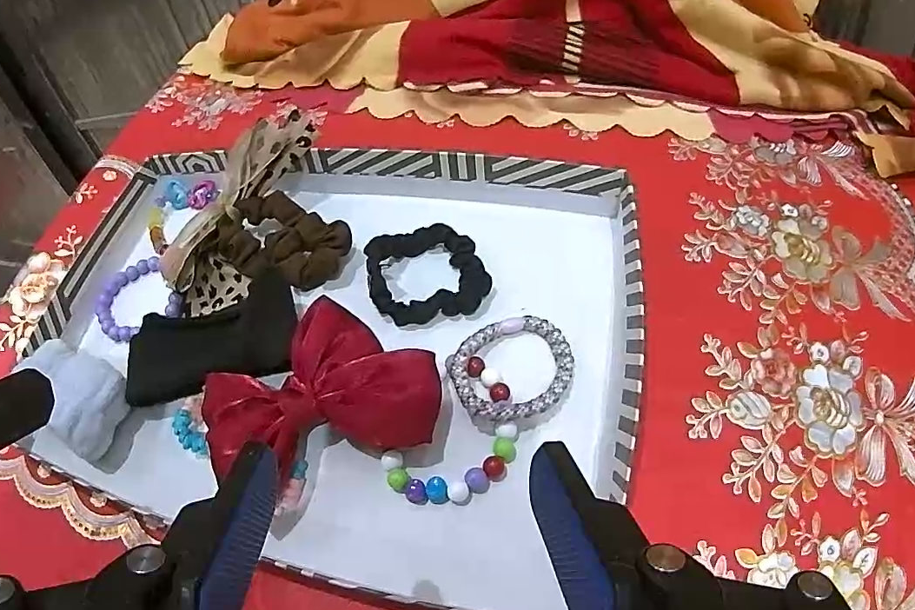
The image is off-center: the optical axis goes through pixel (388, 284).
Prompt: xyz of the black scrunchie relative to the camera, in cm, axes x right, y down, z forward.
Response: (4.0, -1.8, 27.1)

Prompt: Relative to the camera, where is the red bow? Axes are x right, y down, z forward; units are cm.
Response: (-0.8, 3.4, 22.8)

